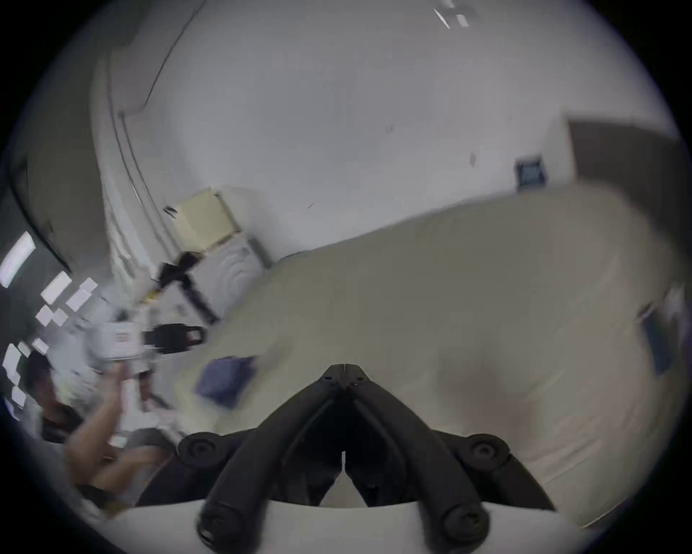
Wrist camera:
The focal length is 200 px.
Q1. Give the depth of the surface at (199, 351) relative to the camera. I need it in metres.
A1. 0.805m

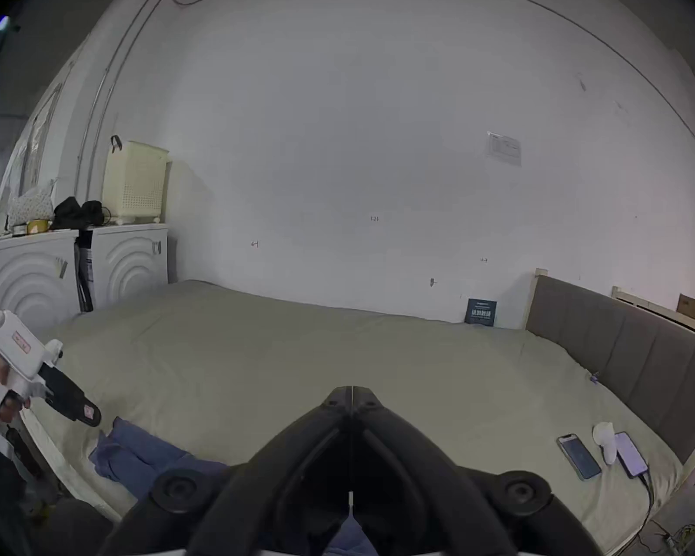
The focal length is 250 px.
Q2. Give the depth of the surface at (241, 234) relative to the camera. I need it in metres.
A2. 1.316m

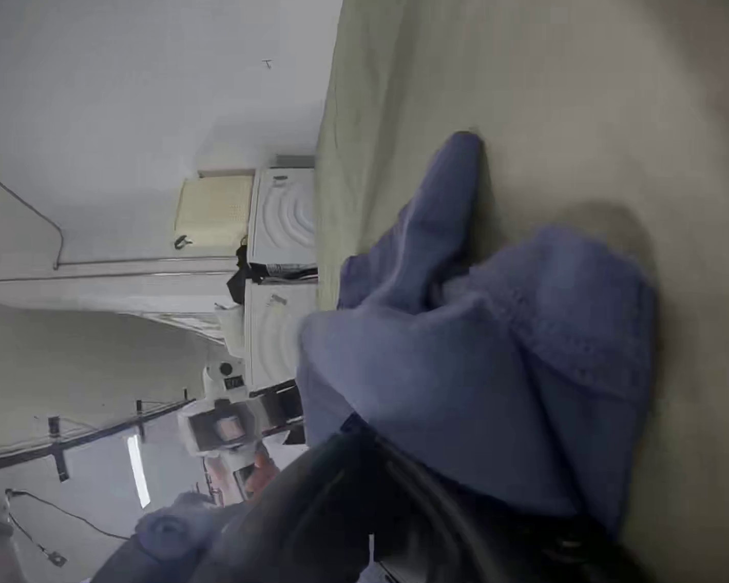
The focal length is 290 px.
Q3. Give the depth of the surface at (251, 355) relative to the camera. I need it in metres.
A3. 1.207m

